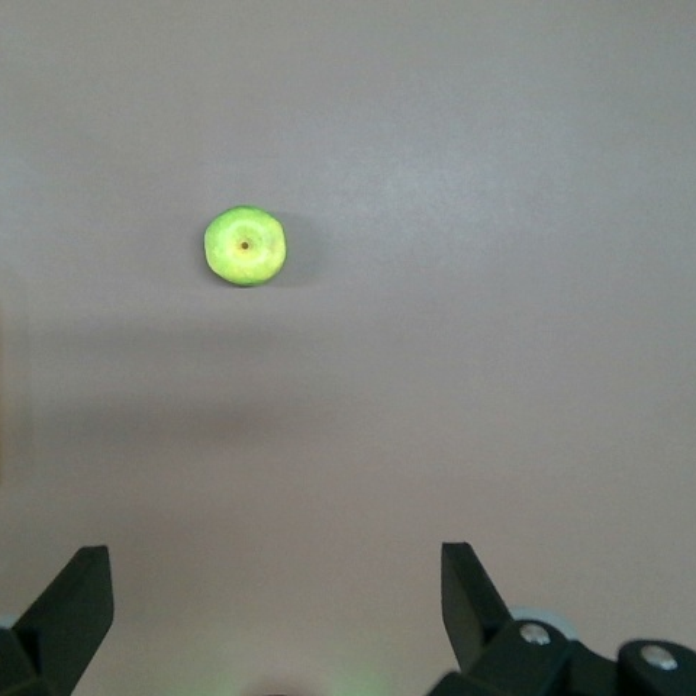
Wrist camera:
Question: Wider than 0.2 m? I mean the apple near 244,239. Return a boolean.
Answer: False

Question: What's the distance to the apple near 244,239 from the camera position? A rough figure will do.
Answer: Around 54 cm.

